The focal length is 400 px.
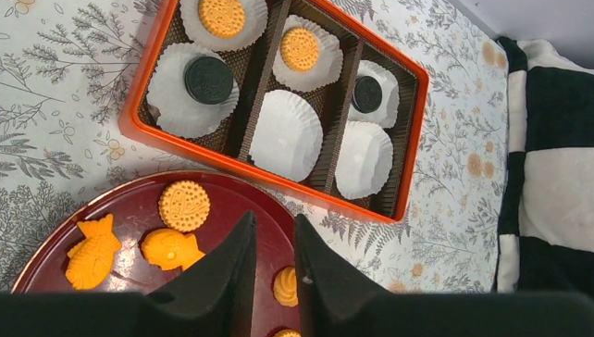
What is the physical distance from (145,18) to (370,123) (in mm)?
292

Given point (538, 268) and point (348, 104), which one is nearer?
point (348, 104)

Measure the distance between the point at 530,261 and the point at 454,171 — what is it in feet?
0.632

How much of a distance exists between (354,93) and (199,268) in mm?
433

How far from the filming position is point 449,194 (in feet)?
2.011

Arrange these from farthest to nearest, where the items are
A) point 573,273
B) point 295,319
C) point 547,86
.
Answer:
1. point 547,86
2. point 573,273
3. point 295,319

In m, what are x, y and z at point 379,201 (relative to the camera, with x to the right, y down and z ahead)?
(0.101, 0.040, 0.492)

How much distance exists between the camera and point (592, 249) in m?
0.575

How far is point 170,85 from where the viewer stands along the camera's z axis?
35.9 cm

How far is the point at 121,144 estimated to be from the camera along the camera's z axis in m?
0.352

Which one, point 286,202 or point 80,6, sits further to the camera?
point 286,202

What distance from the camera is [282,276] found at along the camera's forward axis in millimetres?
427

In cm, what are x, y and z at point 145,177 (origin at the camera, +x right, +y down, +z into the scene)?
(-13.0, 0.8, 33.5)

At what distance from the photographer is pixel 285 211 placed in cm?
42.0

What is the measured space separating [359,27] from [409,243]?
0.298 meters

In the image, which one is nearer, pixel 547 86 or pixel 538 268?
pixel 538 268

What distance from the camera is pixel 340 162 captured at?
18.97 inches

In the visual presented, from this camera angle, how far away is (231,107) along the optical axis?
386 millimetres

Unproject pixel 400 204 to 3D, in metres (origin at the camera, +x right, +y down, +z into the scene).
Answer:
(0.121, 0.042, 0.473)

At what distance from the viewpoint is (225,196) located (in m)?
0.400

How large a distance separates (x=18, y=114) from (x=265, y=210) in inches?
9.44

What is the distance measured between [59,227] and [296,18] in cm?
31.8

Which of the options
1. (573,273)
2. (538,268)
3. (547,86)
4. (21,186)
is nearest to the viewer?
(21,186)
